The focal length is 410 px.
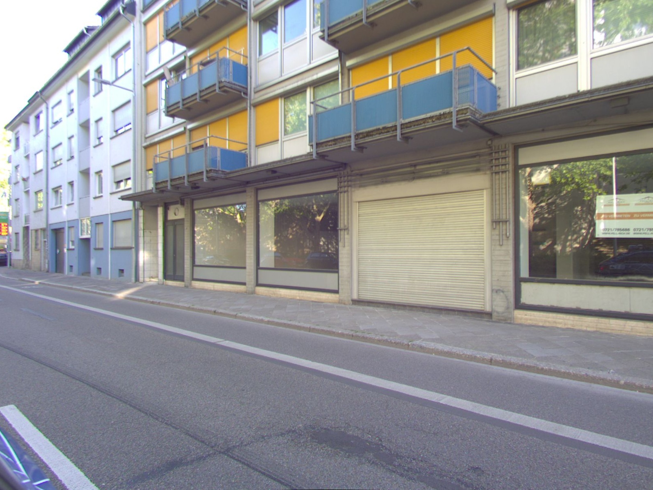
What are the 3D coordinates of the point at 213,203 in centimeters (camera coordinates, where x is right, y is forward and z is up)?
(-412, 1490, 147)

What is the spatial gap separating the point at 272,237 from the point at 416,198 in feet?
19.3

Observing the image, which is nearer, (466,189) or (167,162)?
(466,189)

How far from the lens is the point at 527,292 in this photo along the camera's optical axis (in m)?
7.64

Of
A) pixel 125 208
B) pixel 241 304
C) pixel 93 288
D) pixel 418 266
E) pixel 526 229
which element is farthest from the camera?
pixel 125 208

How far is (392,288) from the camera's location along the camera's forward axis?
382 inches

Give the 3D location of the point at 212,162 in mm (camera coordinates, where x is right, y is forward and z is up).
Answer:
(-3426, 12296, 2414)

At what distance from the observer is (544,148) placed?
24.4 ft

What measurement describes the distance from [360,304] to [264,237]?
4.60 m

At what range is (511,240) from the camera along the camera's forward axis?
776 cm

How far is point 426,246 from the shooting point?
357 inches

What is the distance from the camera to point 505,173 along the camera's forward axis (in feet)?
25.6

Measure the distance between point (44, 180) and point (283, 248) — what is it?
71.3ft

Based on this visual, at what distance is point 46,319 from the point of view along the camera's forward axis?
31.4 ft

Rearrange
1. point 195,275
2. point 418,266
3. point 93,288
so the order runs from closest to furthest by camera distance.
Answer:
point 418,266 → point 195,275 → point 93,288

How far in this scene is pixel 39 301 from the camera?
535 inches

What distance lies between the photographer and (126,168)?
20019 millimetres

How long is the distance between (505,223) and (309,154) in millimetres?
4540

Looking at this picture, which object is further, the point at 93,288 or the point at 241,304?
the point at 93,288

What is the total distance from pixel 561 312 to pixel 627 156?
110 inches

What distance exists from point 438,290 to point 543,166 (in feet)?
10.4

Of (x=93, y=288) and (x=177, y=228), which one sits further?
(x=93, y=288)

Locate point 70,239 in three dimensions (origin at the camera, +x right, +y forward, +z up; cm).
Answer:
(-1635, 2621, 36)
